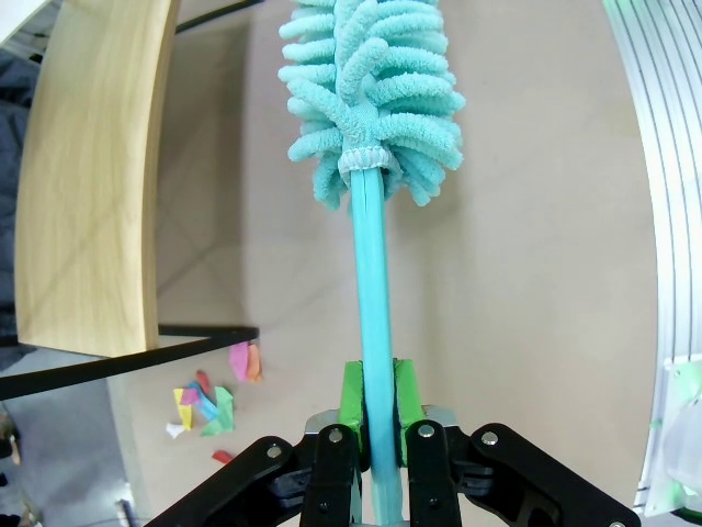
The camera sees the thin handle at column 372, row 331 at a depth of 0.12 metres.
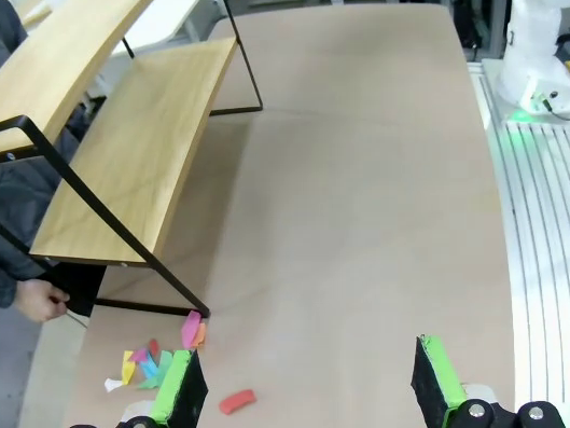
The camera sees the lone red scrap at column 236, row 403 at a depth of 0.43 metres.
